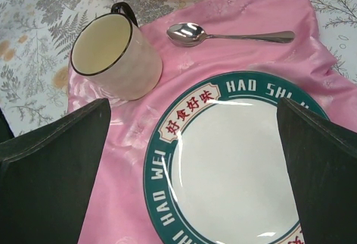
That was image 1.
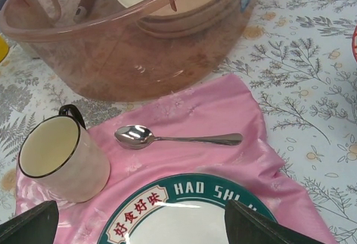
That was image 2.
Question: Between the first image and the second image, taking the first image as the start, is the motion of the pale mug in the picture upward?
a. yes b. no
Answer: b

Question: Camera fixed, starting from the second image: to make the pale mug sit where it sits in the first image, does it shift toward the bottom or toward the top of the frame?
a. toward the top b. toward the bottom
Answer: a

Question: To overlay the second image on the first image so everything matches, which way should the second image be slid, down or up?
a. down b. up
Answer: b

